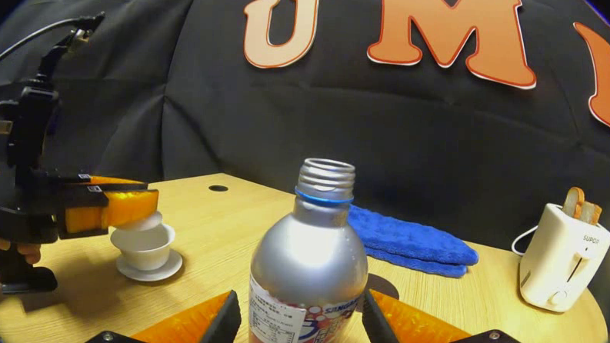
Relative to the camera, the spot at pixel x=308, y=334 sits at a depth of 93 millimetres.
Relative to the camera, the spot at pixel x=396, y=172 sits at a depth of 481 millimetres.
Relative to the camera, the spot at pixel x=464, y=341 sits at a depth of 60 millimetres.
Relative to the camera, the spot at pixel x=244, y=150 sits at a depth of 651 millimetres.
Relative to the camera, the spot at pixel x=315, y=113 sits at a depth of 534 millimetres.
